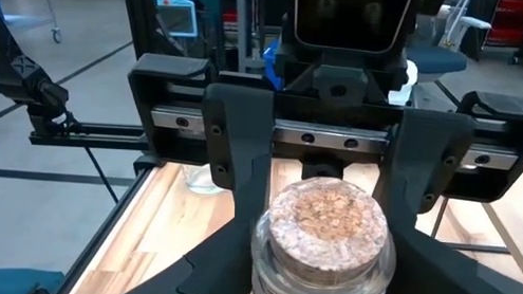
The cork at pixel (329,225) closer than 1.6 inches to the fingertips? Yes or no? Yes
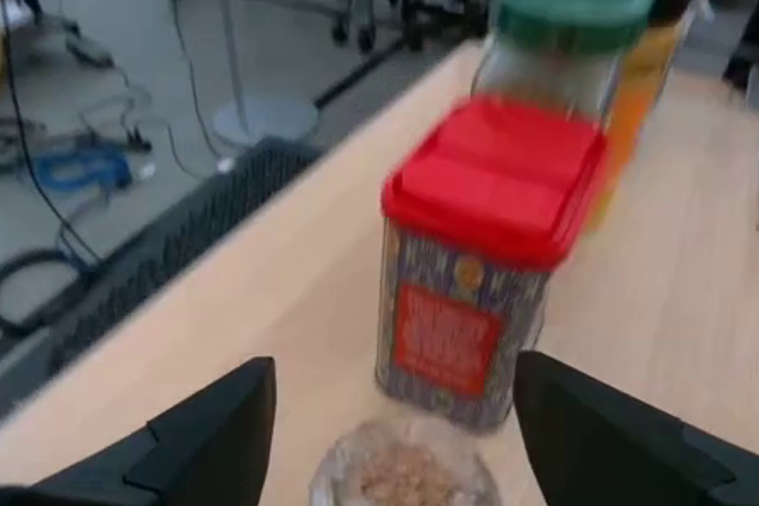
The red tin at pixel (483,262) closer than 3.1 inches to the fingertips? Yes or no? Yes
